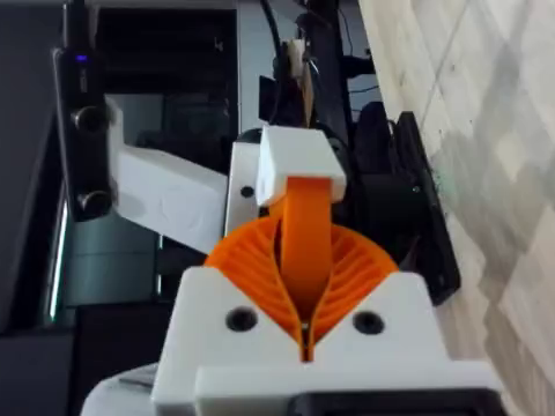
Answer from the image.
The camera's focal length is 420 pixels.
Question: what depth is point (19,141) at
Give it in millimetres.
Answer: 1903 mm, roughly.

Question: Which is the more faraway one, point (236,199) or point (434,58)?
Answer: Point (434,58), it's more distant.

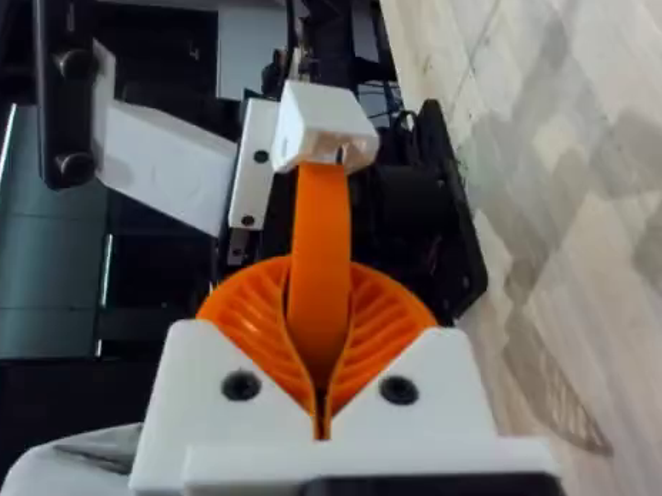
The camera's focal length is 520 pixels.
Question: what depth is point (589,361) at
Give it in millimetres.
Answer: 293 mm, roughly.

Question: Which is the more faraway one, point (27,404) or point (597,29)?
Answer: Point (27,404), it's more distant.

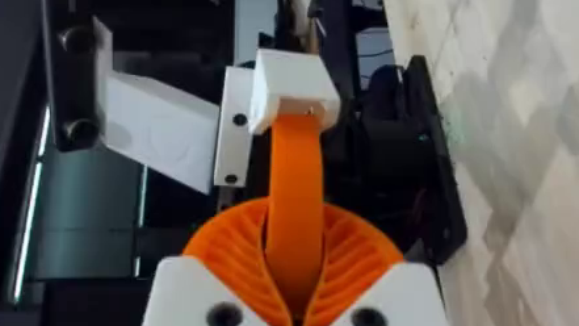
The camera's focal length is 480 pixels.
Question: what depth is point (444,254) at
Give it in millimetres.
Answer: 401 mm, roughly.

Question: Which is the more faraway one, point (59,310) or point (149,217)?
Answer: Point (149,217), it's more distant.

